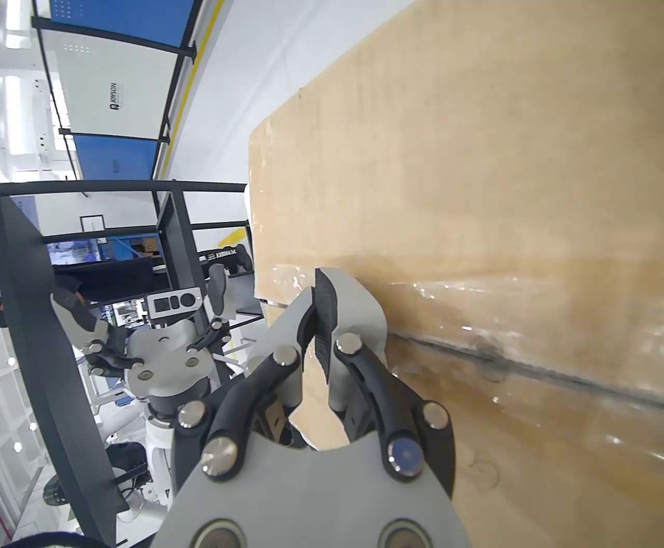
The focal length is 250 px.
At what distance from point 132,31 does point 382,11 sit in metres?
1.88

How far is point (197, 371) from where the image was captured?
0.24 m

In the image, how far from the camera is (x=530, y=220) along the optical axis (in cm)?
6.4

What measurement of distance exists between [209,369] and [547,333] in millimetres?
263

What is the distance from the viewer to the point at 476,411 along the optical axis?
8.8 centimetres

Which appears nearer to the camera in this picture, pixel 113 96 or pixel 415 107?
pixel 415 107

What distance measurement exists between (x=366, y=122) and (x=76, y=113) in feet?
10.45

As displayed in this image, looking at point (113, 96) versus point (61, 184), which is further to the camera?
point (113, 96)

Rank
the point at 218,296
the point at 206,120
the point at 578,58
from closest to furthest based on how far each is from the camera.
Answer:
1. the point at 578,58
2. the point at 218,296
3. the point at 206,120

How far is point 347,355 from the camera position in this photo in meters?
0.08

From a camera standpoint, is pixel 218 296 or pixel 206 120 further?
pixel 206 120

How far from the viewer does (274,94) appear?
1284 mm

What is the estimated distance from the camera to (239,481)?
0.174ft

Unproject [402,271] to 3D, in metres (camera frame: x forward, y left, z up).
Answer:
(0.100, -0.030, 0.001)

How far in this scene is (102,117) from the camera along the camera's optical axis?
2.11 meters

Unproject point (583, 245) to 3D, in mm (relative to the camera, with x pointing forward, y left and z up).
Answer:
(57, -62, 8)

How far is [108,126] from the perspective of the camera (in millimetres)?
2213

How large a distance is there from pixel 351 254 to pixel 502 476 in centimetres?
10.1

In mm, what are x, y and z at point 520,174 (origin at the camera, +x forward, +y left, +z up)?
(64, -52, 27)

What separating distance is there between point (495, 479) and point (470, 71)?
135 millimetres

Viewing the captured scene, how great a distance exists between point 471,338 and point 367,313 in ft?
0.12

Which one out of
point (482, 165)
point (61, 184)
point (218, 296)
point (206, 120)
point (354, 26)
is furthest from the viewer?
point (206, 120)

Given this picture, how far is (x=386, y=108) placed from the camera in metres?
0.09
